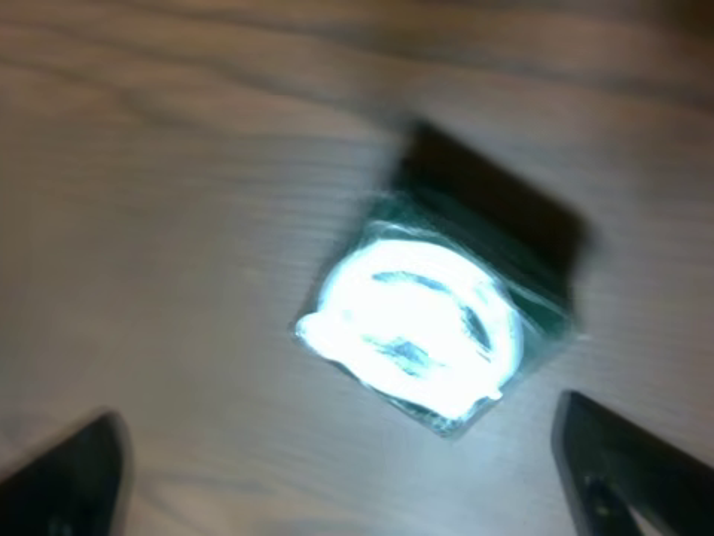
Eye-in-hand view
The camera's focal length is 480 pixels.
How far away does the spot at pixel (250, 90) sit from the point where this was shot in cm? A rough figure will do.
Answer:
15
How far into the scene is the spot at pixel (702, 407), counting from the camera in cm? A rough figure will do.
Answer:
15
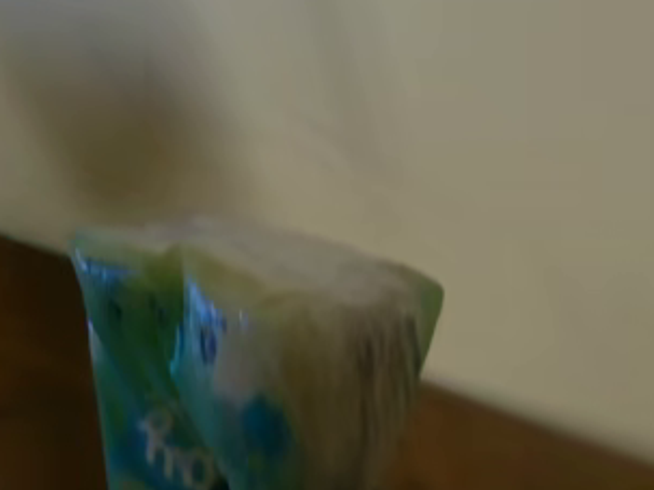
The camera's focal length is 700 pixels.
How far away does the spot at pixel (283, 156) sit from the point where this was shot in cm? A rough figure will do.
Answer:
28
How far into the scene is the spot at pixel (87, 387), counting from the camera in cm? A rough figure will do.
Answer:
34
